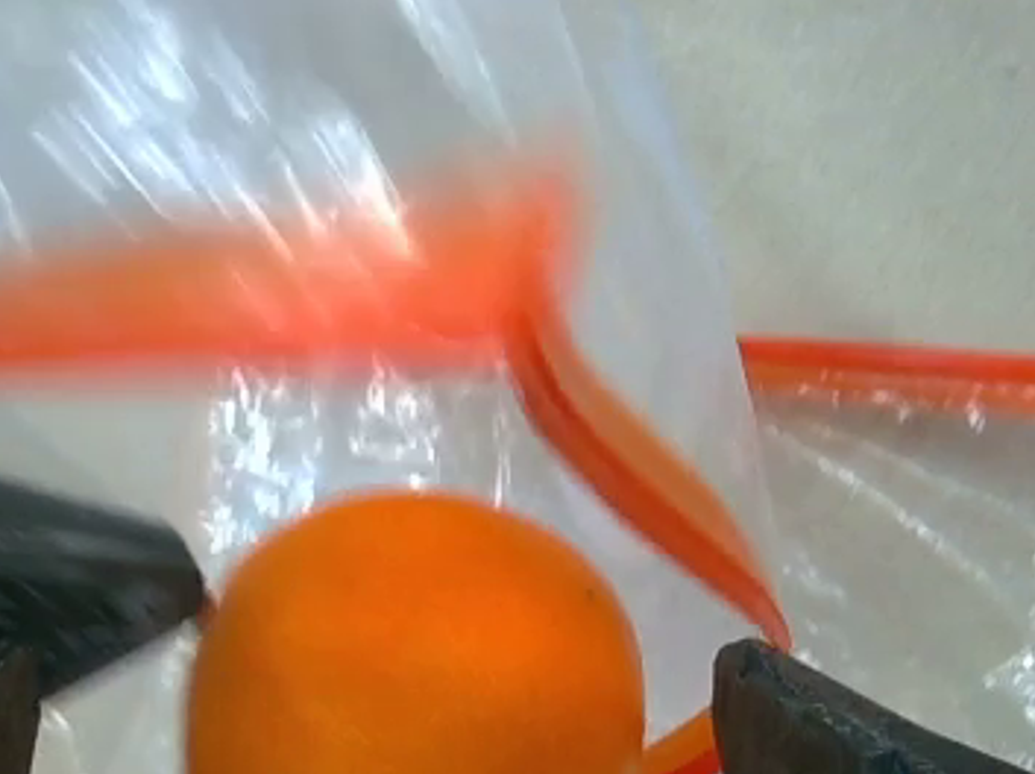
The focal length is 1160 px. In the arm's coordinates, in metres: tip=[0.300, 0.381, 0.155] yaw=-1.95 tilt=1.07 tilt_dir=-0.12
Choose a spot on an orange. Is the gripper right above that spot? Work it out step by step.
Orange: pixel (414, 719)
Where the gripper would land: (378, 668)
Error right in the image: about 0.004 m
Error up in the image: about -0.007 m
Image right, in the arm's axes = (cos(yaw), sin(yaw)) = (cos(-1.95), sin(-1.95)) = (-0.370, -0.929)
Image up, in the arm's axes = (-sin(yaw), cos(yaw)) = (0.929, -0.370)
Move = error right * image right + error up * image up = 0.004 * (-0.370, -0.929) + (-0.007) * (0.929, -0.370) = (-0.008, -0.001) m
New position = tip + move = (0.300, 0.381) + (-0.008, -0.001) = (0.292, 0.380) m
Distance to move = sqrt((-0.008)^2 + (-0.001)^2) = 0.008 m
Lined up (within 0.02 m)? 0.008 < 0.02, so yes
